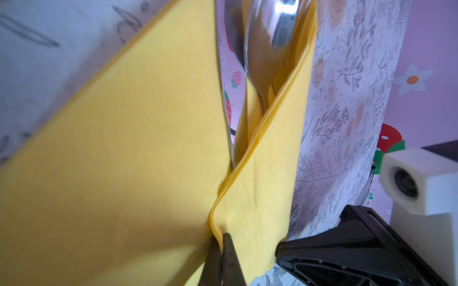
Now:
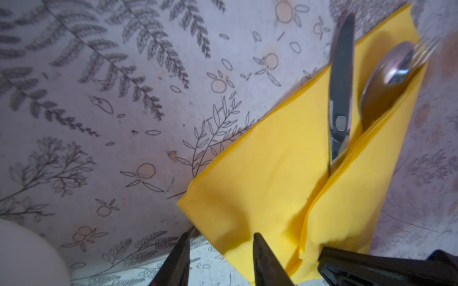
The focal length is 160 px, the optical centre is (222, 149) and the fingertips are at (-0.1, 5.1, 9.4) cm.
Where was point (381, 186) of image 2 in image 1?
[291, 165]
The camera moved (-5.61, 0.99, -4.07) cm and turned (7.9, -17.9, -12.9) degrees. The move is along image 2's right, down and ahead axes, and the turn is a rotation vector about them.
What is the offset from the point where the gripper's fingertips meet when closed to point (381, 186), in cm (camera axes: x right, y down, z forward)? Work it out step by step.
In image 1: (291, 165)
Lens distortion: small
Corrected for the turn = (291, 165) rotated by (-7.9, 17.9, 12.9) degrees = (356, 220)
Parallax in y = 220 - 186 = 34 px
Pixels from centre = 220 - 149 = 71 px
Depth = (focal length * move down - pixels from centre * move ahead) / parallax = (160 * 0.99 - 71 * (-4.07)) / 34 = (158.4 - (-288.97)) / 34 = 447.37 / 34 = 13.2 cm
Right of the camera ≈ 13.1 cm
Down from the camera ≈ 2.7 cm
Offset = (right, down, depth) - fingertips = (13.1, 2.7, 13.2) - (-0.1, 5.1, 9.4) = (13.2, -2.4, 3.8) cm
Between the fingers? no
